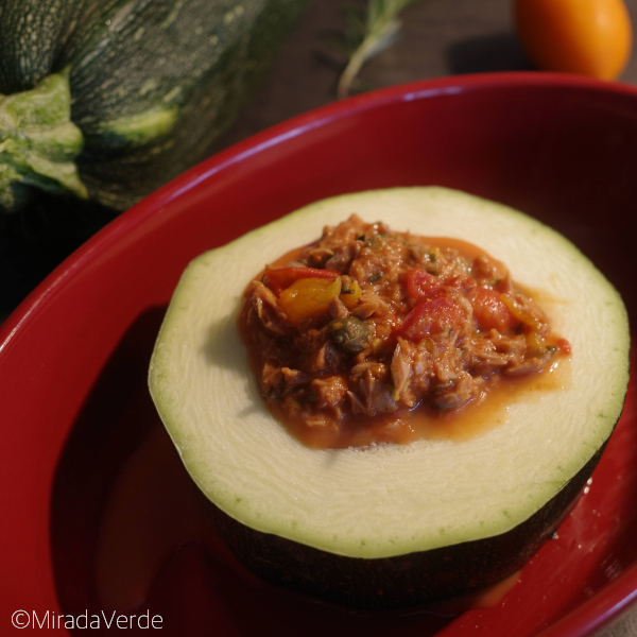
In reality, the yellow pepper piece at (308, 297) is 8 mm wide.
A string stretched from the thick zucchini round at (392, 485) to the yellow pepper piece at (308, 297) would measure 43 mm.
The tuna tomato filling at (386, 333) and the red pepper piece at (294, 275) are 26 mm apart.
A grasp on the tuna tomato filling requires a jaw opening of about 64 mm.
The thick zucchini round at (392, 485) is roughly 92 mm across.
